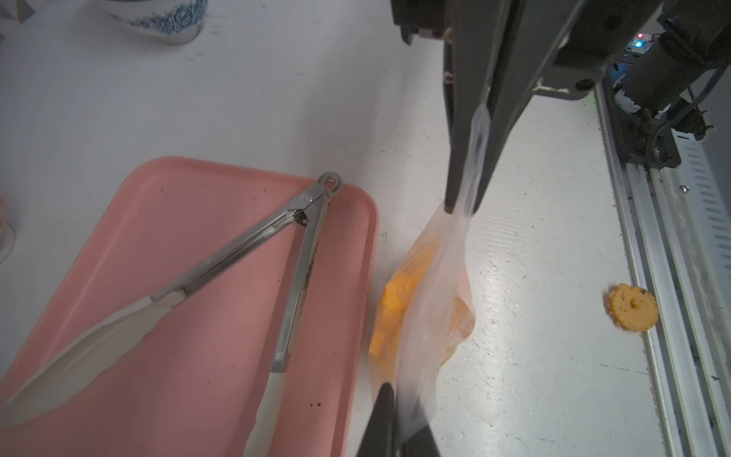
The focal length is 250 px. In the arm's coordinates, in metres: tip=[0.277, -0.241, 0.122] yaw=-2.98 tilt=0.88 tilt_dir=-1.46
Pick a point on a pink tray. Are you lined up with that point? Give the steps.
Pink tray: at (173, 402)
Going straight down, the gripper lands at: (387, 389)
Gap right in the picture ≈ -0.142 m
Gap up in the picture ≈ -0.014 m
Picture right, in the arm's axes = (cos(yaw), sin(yaw)) = (cos(-2.98), sin(-2.98)) = (-0.987, -0.161)
Picture up, in the arm's axes = (-sin(yaw), cos(yaw)) = (0.161, -0.987)
Move = gap right × picture right + gap up × picture up = -0.142 × (-0.987, -0.161) + (-0.014) × (0.161, -0.987) = (0.138, 0.037) m
Target = tip + move = (0.277, -0.241) + (0.138, 0.037) = (0.415, -0.204) m
Length of the move = √(0.138² + 0.037²) = 0.143 m
Lined up (within 0.02 m)? 0.143 ≥ 0.02, so no
